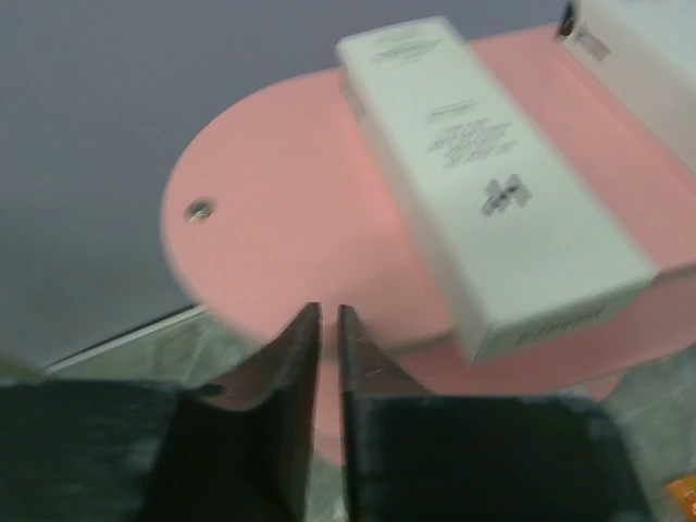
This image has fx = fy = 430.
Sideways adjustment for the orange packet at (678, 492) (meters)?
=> My estimate is 0.030 m to the right.
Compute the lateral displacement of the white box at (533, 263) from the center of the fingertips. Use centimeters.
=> About 6.5 cm to the right.
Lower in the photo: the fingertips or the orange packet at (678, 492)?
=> In the photo, the orange packet at (678, 492) appears lower than the fingertips.
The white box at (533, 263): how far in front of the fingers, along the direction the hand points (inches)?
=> That'd be 0.2 in.
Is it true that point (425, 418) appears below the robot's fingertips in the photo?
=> Yes.
